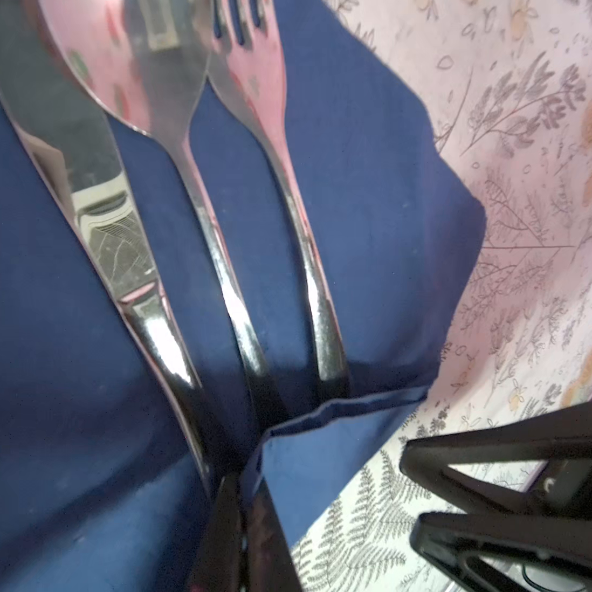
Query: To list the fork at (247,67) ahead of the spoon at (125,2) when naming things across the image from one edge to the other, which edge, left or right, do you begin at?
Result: right
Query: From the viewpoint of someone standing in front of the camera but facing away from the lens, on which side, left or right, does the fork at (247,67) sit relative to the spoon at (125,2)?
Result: right
